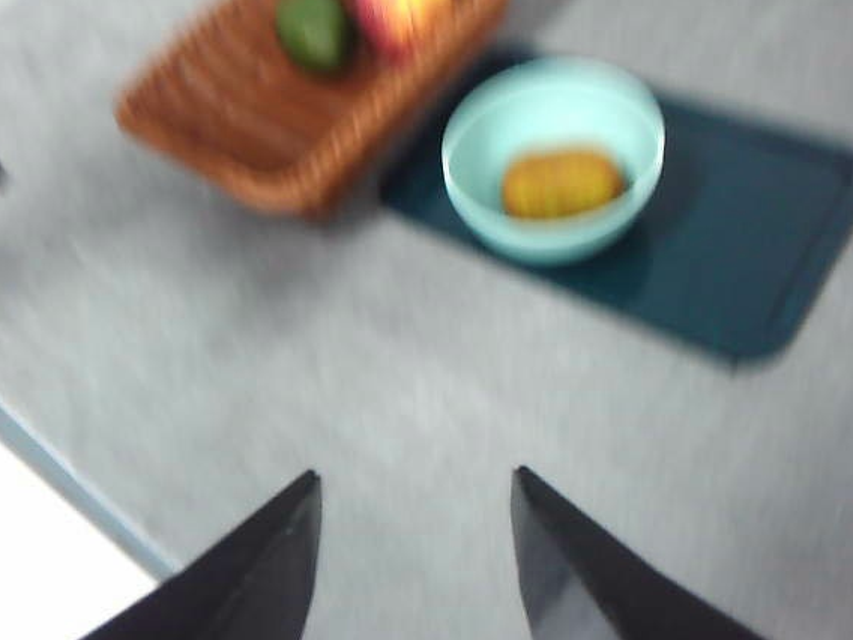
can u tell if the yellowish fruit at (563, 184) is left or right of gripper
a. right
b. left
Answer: a
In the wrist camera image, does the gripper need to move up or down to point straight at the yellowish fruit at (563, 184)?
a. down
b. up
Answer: b
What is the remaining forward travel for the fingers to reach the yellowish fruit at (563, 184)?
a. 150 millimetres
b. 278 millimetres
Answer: b
